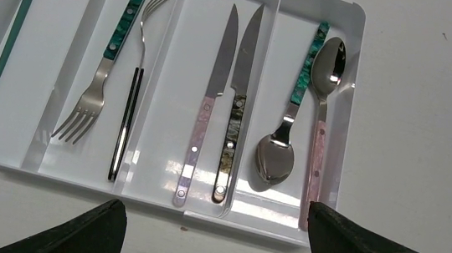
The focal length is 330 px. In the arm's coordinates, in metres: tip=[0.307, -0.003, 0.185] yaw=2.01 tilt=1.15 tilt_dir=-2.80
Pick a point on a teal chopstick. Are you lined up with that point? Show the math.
Teal chopstick: at (22, 9)
Going straight down, the gripper lands at: (188, 233)
Gap right in the image: about -0.177 m
Gap up in the image: about 0.223 m
Image right, in the arm's axes = (cos(yaw), sin(yaw)) = (cos(2.01), sin(2.01)) = (-0.425, 0.905)
Image up, in the arm's axes = (-sin(yaw), cos(yaw)) = (-0.905, -0.425)
Move = gap right * image right + gap up * image up = -0.177 * (-0.425, 0.905) + 0.223 * (-0.905, -0.425) = (-0.127, -0.255) m
New position = tip + move = (0.307, -0.003) + (-0.127, -0.255) = (0.180, -0.258) m
Distance to move = sqrt((-0.127)^2 + (-0.255)^2) = 0.285 m
Lined up (within 0.02 m)? 0.285 >= 0.02, so no
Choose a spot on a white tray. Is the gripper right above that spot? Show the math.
White tray: at (78, 5)
Going straight down, the gripper lands at: (188, 233)
Gap right in the image: about -0.124 m
Gap up in the image: about 0.237 m
Image right, in the arm's axes = (cos(yaw), sin(yaw)) = (cos(2.01), sin(2.01)) = (-0.425, 0.905)
Image up, in the arm's axes = (-sin(yaw), cos(yaw)) = (-0.905, -0.425)
Move = gap right * image right + gap up * image up = -0.124 * (-0.425, 0.905) + 0.237 * (-0.905, -0.425) = (-0.162, -0.213) m
New position = tip + move = (0.307, -0.003) + (-0.162, -0.213) = (0.145, -0.216) m
Distance to move = sqrt((-0.162)^2 + (-0.213)^2) = 0.268 m
Lined up (within 0.02 m)? 0.268 >= 0.02, so no
